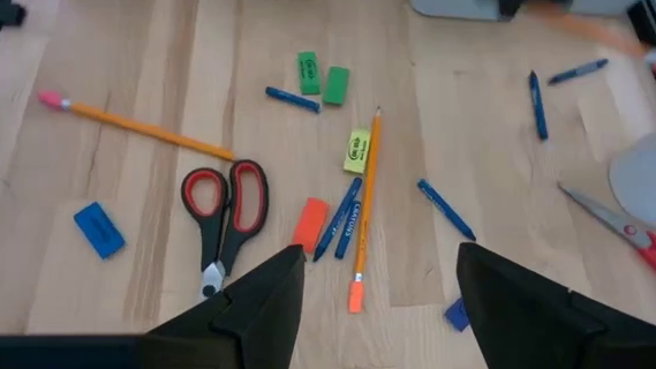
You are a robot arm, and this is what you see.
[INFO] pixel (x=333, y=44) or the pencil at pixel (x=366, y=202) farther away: pixel (x=333, y=44)
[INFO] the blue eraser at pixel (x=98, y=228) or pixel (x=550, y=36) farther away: pixel (x=550, y=36)
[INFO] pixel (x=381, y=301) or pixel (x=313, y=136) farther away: pixel (x=313, y=136)
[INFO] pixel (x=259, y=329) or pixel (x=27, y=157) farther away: pixel (x=27, y=157)
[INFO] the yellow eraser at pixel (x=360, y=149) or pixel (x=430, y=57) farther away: pixel (x=430, y=57)
